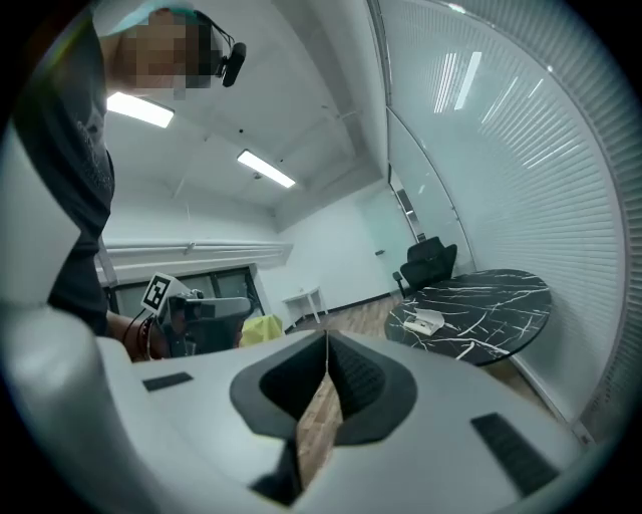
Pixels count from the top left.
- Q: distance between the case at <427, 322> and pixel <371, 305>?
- 2.77 m.
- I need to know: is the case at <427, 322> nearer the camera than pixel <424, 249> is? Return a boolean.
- True
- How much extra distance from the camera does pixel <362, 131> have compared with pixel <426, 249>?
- 1.56 m.
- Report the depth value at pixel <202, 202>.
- 2.33 m.
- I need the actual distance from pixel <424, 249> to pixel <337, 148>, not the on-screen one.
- 3.13 m.
